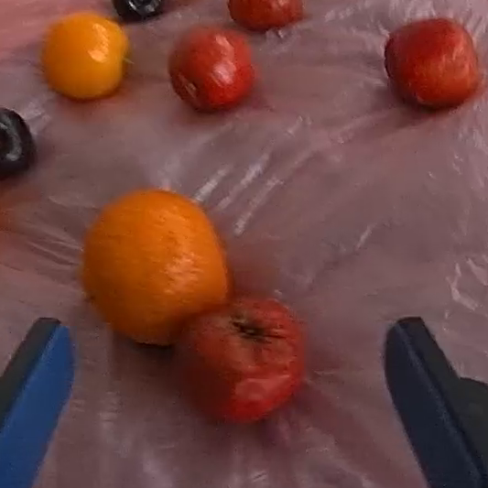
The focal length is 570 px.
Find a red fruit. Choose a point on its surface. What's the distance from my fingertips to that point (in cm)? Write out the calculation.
Where the fingertips would meet: at (232, 334), depth ≈ 12.9 cm
Red fruit: at (245, 374), depth ≈ 12.5 cm
Forward = object depth - fingertip depth = 12.5 - 12.9 = -0.4 cm
Right of the fingertips ≈ 0.3 cm
Down from the fingertips ≈ 0.9 cm
Distance = √(forward² + right² + down²) = √((-0.4)² + 0.3² + 0.9²) = 1.0 cm
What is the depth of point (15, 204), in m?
0.20
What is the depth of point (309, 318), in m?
0.14
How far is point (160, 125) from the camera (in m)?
0.21
